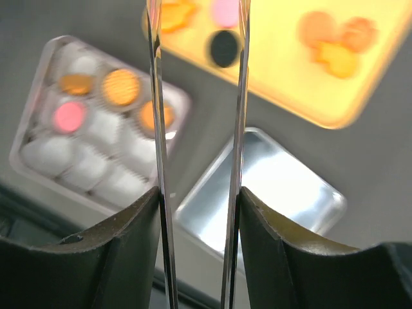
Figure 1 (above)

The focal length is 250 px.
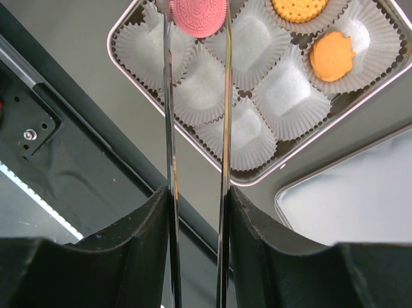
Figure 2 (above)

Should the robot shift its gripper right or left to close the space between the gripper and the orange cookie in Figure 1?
left
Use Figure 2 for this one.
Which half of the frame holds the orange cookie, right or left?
right
